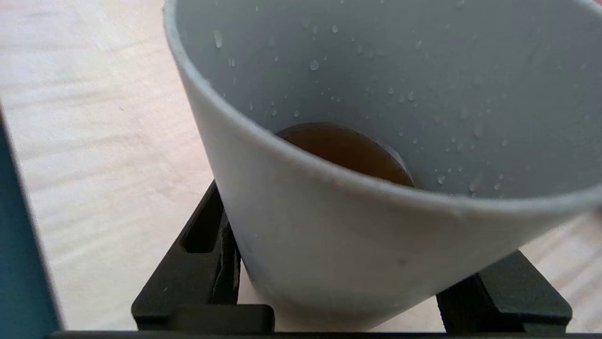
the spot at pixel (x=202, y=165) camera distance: 16.6 centimetres.
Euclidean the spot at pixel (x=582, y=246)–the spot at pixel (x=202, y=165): 22.6 centimetres.
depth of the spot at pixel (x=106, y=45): 21.0 centimetres.
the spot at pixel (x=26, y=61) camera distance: 18.8 centimetres.
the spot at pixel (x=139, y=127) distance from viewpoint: 17.3 centimetres.
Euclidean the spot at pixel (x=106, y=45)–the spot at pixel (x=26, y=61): 4.6 centimetres.
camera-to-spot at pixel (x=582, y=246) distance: 18.0 centimetres.
